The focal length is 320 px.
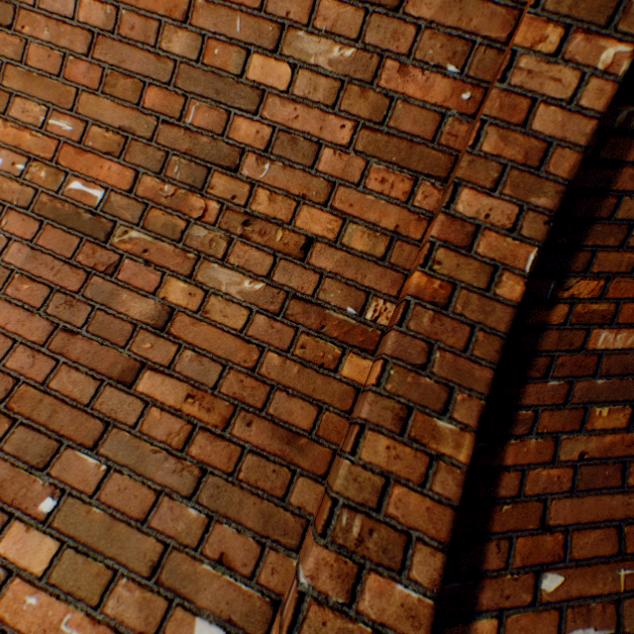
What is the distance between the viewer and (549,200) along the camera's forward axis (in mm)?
808

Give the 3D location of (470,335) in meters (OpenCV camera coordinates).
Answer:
(0.39, 0.05, 0.80)

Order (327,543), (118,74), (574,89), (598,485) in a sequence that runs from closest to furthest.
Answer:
(327,543) < (574,89) < (598,485) < (118,74)

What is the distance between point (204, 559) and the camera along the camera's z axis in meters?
0.80

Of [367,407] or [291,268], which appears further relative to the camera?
[291,268]

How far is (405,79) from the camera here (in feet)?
3.01

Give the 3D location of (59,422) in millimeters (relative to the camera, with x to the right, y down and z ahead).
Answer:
(-733, 301, 904)

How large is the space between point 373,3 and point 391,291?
812 mm

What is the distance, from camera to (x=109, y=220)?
1.05 metres

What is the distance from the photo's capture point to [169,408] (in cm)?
92

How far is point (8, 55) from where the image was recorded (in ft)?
3.62

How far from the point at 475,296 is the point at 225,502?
856 mm

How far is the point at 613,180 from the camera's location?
3.30ft

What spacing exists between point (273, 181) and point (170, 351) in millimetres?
619

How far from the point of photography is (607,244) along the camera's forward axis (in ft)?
3.42

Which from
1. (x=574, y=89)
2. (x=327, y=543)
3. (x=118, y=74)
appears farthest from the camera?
(x=118, y=74)

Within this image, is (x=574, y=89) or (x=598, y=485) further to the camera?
(x=598, y=485)

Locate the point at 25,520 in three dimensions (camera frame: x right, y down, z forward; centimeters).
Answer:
(-75, 52, 81)

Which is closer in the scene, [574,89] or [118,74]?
[574,89]

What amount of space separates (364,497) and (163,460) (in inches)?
22.0

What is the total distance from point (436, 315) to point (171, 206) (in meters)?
0.89

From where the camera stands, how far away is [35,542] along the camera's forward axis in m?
0.79

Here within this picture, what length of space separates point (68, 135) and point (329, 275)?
3.34 feet
